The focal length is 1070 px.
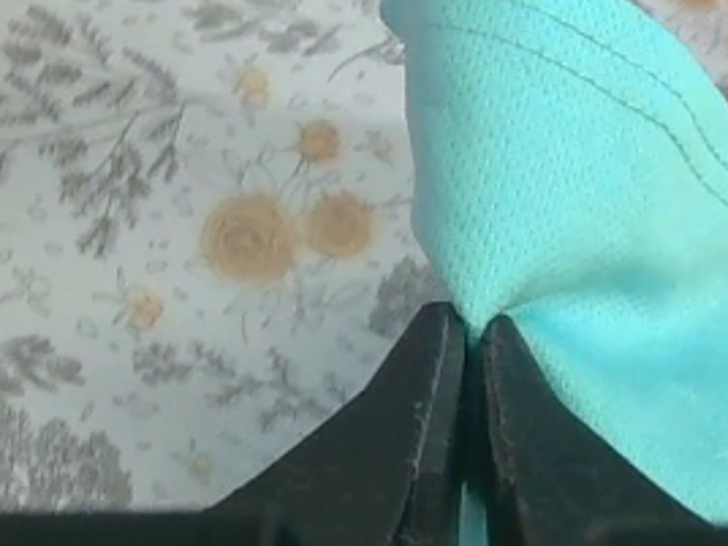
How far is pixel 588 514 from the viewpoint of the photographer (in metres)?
0.078

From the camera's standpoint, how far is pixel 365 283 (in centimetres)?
47.1

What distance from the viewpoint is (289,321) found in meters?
0.458

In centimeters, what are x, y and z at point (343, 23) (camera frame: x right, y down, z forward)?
(-0.9, -11.5, 48.9)

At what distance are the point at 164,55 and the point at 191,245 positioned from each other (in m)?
0.083

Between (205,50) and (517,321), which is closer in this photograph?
(517,321)

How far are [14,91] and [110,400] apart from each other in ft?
0.423

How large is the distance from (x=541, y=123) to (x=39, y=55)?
0.351 metres

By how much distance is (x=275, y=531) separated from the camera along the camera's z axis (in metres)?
0.037

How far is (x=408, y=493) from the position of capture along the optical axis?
84 mm

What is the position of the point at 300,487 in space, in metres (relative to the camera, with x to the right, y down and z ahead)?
(-0.005, 0.017, 0.087)

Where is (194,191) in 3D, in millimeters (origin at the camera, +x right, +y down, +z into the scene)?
(-70, -35, 454)

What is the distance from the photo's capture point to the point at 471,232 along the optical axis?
0.128 meters

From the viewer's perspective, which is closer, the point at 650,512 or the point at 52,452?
the point at 650,512

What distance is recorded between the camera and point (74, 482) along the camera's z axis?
42.1 cm

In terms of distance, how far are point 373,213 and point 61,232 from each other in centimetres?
13.1

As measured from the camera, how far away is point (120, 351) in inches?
17.08

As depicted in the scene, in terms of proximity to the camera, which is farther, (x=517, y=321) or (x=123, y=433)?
(x=123, y=433)

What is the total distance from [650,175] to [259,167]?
34.1cm

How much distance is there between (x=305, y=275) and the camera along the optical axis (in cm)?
46.3

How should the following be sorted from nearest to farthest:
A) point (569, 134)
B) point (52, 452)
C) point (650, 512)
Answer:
1. point (650, 512)
2. point (569, 134)
3. point (52, 452)

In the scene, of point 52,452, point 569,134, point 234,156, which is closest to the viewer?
point 569,134

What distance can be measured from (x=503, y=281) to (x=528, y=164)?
0.015m
